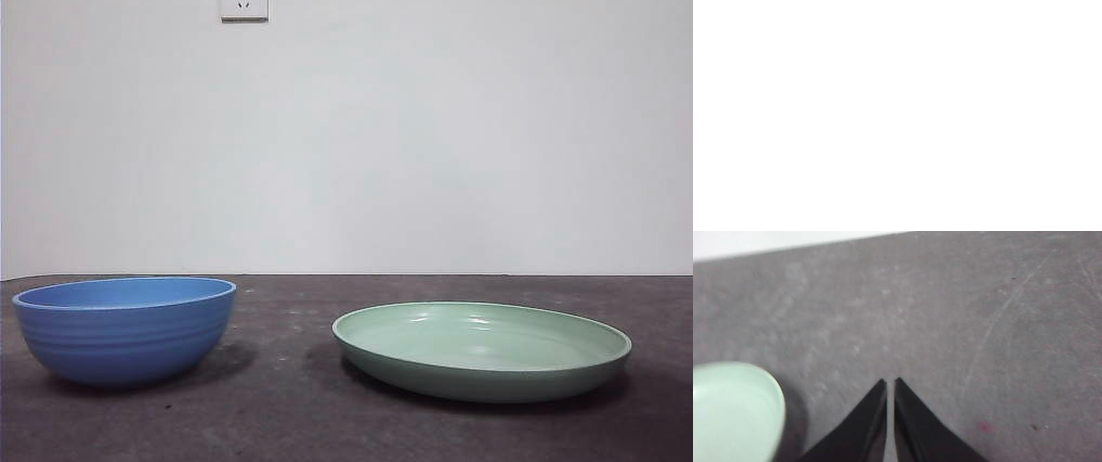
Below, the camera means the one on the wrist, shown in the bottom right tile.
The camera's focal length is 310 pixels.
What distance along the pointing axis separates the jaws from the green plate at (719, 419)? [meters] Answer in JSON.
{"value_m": 0.141}
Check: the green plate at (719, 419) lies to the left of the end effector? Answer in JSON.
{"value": true}
